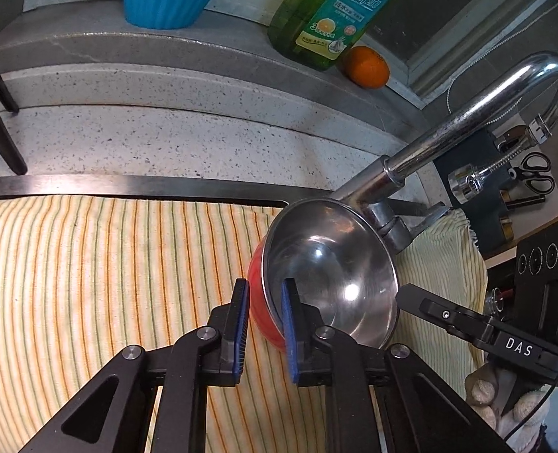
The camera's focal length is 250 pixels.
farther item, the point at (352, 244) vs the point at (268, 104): The point at (268, 104).
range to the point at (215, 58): 20.3 centimeters.
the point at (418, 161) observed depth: 18.0 centimeters.
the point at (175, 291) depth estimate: 14.4 centimeters.
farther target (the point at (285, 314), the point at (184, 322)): The point at (184, 322).
